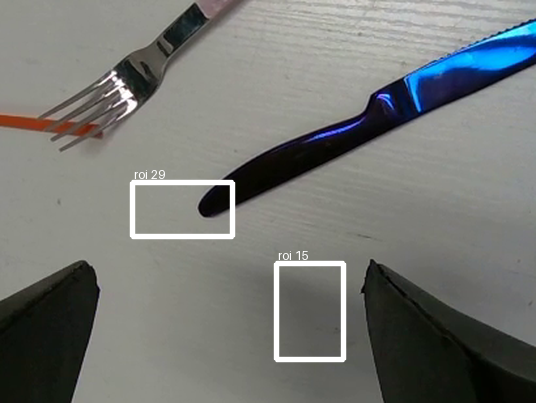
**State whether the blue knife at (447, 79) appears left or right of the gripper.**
right

